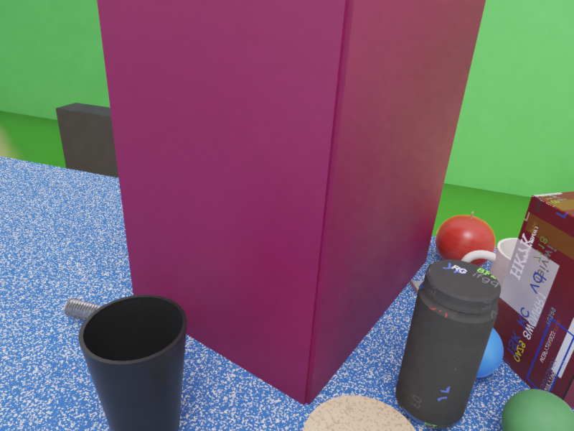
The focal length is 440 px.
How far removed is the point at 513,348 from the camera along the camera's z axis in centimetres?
45.3

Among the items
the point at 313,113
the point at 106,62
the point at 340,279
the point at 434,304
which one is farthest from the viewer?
the point at 106,62

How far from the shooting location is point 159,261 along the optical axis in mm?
459

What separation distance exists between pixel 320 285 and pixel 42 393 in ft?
0.90

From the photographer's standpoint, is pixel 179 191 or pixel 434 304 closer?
pixel 434 304

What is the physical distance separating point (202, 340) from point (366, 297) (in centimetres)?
17.5

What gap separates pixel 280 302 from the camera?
1.229 feet

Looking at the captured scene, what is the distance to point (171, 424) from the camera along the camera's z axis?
0.35m

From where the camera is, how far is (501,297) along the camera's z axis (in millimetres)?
462

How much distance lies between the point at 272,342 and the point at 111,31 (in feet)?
1.00

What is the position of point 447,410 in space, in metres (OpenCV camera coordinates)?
(0.135, 0.164, 0.373)

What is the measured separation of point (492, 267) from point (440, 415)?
0.23m

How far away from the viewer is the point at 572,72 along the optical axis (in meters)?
2.31

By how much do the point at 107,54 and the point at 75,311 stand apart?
0.26m

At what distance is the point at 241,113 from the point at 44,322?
33.6 cm

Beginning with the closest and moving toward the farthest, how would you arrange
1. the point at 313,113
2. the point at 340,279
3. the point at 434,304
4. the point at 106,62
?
1. the point at 313,113
2. the point at 434,304
3. the point at 340,279
4. the point at 106,62

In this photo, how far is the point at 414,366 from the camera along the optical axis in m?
0.37

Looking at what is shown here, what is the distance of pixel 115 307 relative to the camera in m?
0.35

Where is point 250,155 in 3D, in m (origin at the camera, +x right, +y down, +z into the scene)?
(-0.028, -0.046, 0.338)

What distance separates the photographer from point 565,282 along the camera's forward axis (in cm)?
38.8

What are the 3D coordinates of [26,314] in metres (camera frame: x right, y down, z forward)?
(-0.288, 0.110, 0.491)

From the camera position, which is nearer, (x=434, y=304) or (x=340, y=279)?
(x=434, y=304)

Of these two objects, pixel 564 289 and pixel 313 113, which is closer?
pixel 313 113
